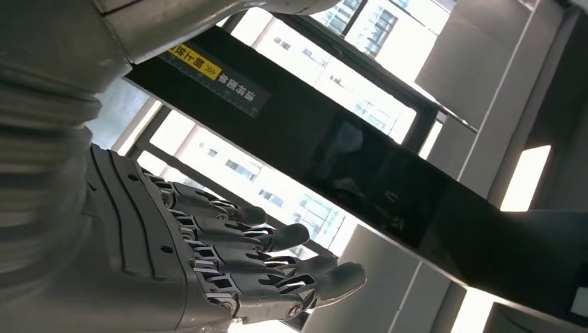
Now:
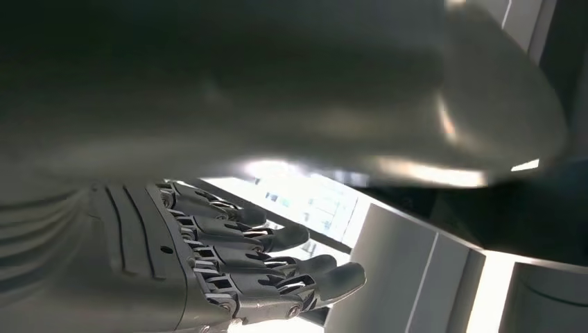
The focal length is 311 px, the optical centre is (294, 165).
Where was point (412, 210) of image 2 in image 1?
[401, 238]
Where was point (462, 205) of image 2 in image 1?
[451, 239]
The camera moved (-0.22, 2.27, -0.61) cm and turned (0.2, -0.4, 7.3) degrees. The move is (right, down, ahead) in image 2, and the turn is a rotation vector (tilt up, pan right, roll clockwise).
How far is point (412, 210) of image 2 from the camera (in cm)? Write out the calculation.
In image 1: (401, 238)
Lens distortion: small
Corrected for the turn = (401, 238) rotated by (-0.2, 0.4, -7.3) degrees = (412, 225)
Parallax in y = 225 - 210 = 15 px
Pixels from centre = 225 - 165 = 60 px
Depth = (focal length · move down - pixels from centre · move ahead) / parallax = (311 · 2.27 - 60 · (-0.61)) / 15 = (705.97 - (-36.6)) / 15 = 742.57 / 15 = 49.5 cm
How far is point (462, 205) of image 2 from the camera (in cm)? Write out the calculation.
In image 1: (451, 239)
Lens distortion: small
Corrected for the turn = (451, 239) rotated by (-0.2, 0.4, -7.3) degrees = (462, 220)
Parallax in y = 220 - 205 = 15 px
Pixels from centre = 220 - 165 = 55 px
Depth = (focal length · move down - pixels from centre · move ahead) / parallax = (311 · 2.27 - 55 · (-0.61)) / 15 = (705.97 - (-33.55)) / 15 = 739.52 / 15 = 49.3 cm
